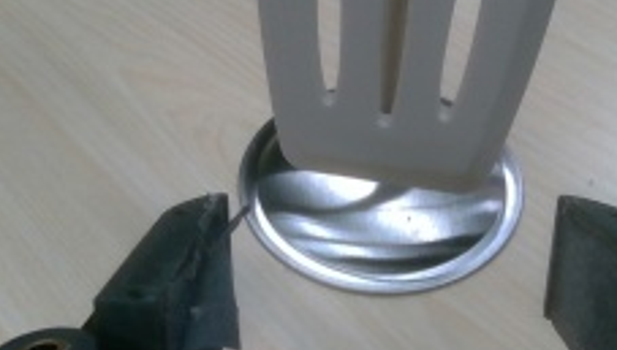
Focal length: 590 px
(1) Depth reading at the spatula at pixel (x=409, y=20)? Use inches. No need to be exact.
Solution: ~6 inches
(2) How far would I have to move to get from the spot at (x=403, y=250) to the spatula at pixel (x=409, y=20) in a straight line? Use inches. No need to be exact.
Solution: ~6 inches
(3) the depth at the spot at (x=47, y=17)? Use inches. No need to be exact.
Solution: ~17 inches
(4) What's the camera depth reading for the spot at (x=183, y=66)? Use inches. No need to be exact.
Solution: ~15 inches
